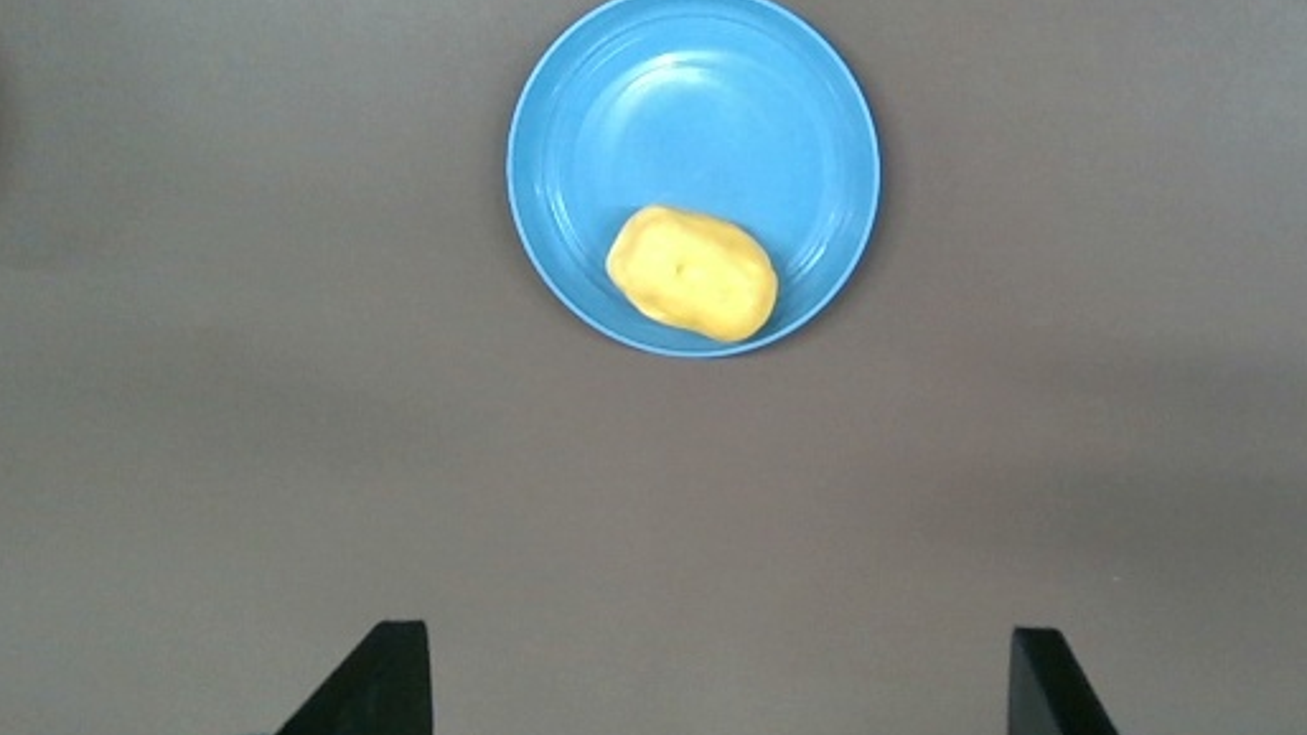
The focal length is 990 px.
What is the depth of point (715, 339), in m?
0.543
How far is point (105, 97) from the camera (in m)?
0.547
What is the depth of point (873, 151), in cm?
51.9
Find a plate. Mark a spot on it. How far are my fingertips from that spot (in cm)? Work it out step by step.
Where the fingertips would meet: at (729, 647), depth ≈ 16.4 cm
Plate: at (690, 95), depth ≈ 53.6 cm
Ahead = object depth − fingertip depth = 53.6 − 16.4 = 37.2 cm
Right of the fingertips ≈ -4.6 cm
Down from the fingertips ≈ -16.5 cm
Total distance = √(ahead² + right² + down²) = √(37.2² + (-4.6)² + (-16.5)²) = 41.0 cm
